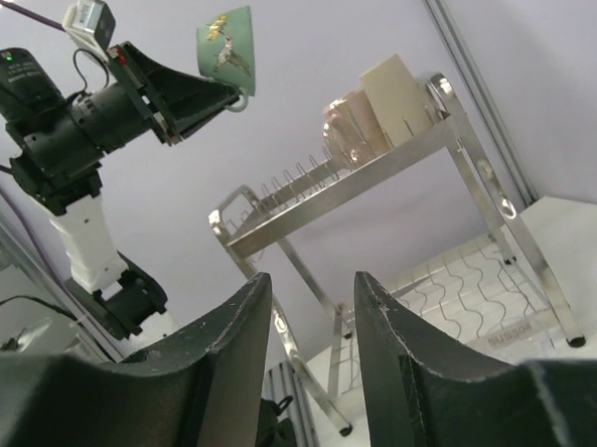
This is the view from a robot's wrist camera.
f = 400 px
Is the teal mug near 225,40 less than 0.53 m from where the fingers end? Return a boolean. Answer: True
